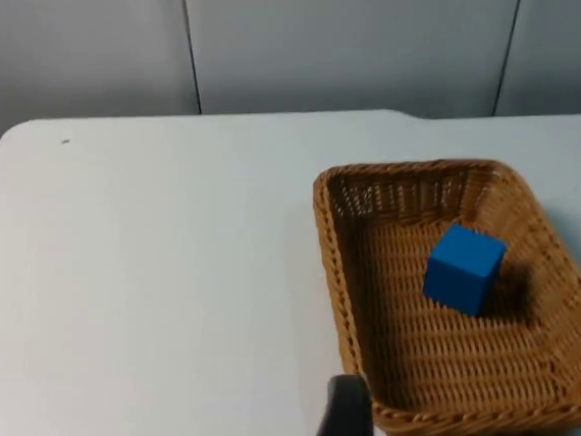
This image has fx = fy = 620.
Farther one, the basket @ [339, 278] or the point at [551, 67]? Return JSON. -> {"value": "point at [551, 67]"}
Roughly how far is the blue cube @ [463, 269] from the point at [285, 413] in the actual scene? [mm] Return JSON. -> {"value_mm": 182}
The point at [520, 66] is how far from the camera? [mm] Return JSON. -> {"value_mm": 831}
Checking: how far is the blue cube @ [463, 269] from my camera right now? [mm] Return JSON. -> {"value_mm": 504}
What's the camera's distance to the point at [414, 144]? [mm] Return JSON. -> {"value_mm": 760}
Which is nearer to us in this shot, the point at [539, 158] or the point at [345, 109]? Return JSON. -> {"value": "point at [539, 158]"}
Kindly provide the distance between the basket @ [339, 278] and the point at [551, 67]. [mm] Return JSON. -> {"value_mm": 515}
